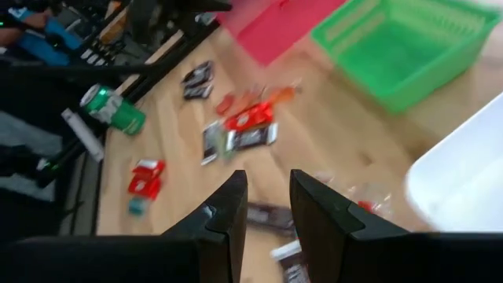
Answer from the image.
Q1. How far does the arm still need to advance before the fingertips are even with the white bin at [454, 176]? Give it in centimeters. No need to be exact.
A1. 9 centimeters

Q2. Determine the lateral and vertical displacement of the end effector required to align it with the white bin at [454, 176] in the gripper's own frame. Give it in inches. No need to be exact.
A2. 6 inches to the right, 2 inches down

